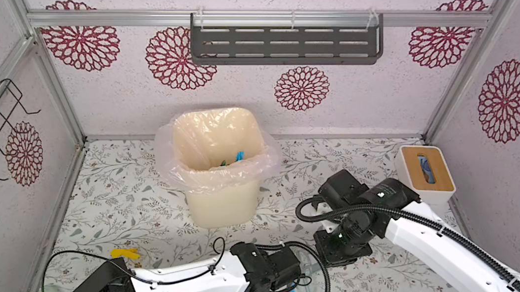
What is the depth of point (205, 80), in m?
1.113
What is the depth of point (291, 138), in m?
1.253
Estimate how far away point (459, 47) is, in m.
1.040
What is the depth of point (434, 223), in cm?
51.0
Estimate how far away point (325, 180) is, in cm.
64.8
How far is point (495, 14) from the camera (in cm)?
93.0
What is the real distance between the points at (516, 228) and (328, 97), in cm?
61.0
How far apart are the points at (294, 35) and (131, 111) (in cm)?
56.9
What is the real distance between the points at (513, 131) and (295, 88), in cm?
57.9
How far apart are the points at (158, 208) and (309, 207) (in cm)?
43.4
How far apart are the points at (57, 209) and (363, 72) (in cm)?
100.6
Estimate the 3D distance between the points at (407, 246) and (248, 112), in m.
0.522
